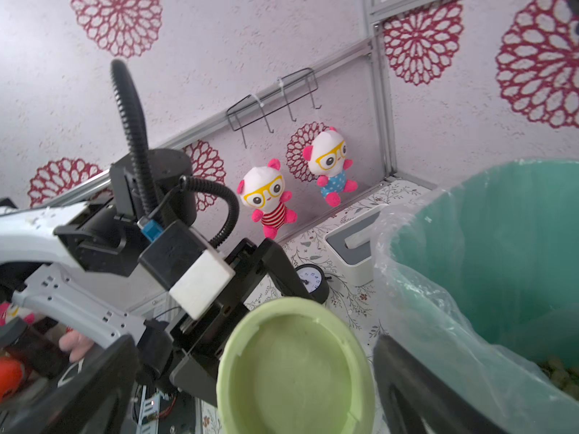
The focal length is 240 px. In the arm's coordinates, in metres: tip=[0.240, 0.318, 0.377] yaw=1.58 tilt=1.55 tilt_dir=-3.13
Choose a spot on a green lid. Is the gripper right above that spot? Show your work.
Green lid: at (296, 383)
Where the gripper would land: (294, 411)
Gap right in the picture ≈ 0.004 m
Gap up in the picture ≈ 0.009 m
Picture right, in the arm's axes = (cos(yaw), sin(yaw)) = (cos(1.58), sin(1.58)) = (-0.009, 1.000)
Picture up, in the arm's axes = (-sin(yaw), cos(yaw)) = (-1.000, -0.009)
Move = gap right * picture right + gap up * picture up = 0.004 * (-0.009, 1.000) + 0.009 * (-1.000, -0.009) = (-0.009, 0.004) m
New position = tip + move = (0.240, 0.318) + (-0.009, 0.004) = (0.231, 0.322) m
Distance to move = sqrt((-0.009)^2 + 0.004^2) = 0.010 m
Lined up (within 0.02 m)? 0.010 < 0.02, so yes
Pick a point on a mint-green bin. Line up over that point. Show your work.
Mint-green bin: at (489, 256)
Where the gripper would land: (294, 411)
Gap right in the picture ≈ 0.225 m
Gap up in the picture ≈ 0.177 m
Picture right, in the arm's axes = (cos(yaw), sin(yaw)) = (cos(1.58), sin(1.58)) = (-0.009, 1.000)
Picture up, in the arm's axes = (-sin(yaw), cos(yaw)) = (-1.000, -0.009)
Move = gap right * picture right + gap up * picture up = 0.225 * (-0.009, 1.000) + 0.177 * (-1.000, -0.009) = (-0.179, 0.223) m
New position = tip + move = (0.240, 0.318) + (-0.179, 0.223) = (0.061, 0.541) m
Distance to move = sqrt((-0.179)^2 + 0.223^2) = 0.286 m
Lined up to begin with (within 0.02 m)? 0.286 >= 0.02, so no
